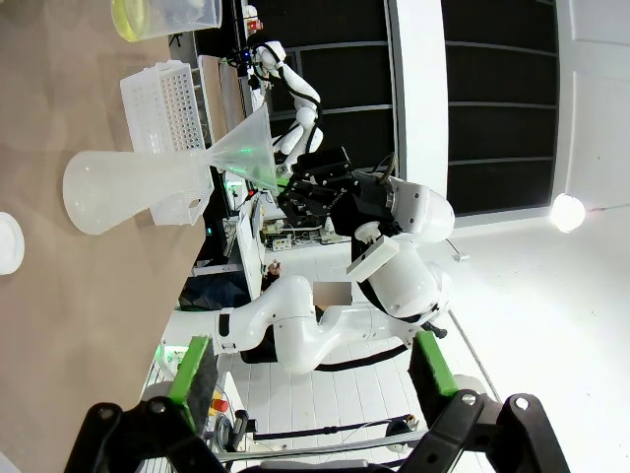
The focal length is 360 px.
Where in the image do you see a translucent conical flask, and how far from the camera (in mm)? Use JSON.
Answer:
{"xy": [119, 188], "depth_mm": 344}

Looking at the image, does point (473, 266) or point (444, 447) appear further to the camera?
point (473, 266)

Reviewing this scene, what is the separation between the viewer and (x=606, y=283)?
3112 millimetres

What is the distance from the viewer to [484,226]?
15.560 ft

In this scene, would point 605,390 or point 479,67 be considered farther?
point 479,67

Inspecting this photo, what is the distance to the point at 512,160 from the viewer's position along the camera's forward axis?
4.373m

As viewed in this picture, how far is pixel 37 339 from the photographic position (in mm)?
256

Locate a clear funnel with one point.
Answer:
[247,148]

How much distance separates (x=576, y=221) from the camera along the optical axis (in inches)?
93.41

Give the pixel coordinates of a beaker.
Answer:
(162, 15)

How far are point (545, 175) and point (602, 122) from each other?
1.418m

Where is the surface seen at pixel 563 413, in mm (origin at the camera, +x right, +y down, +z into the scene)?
(1918, 1309, 2028)

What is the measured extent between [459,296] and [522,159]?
2.386 m

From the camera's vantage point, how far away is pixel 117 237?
45.5 centimetres

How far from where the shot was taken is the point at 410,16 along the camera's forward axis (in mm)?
3272

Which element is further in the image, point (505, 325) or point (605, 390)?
point (505, 325)

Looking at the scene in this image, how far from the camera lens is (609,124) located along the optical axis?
3.064 meters

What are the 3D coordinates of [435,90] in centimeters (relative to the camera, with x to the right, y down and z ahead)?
(143.0, -178.4, 375.8)

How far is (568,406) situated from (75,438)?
306.3cm

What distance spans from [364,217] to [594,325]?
3615 mm
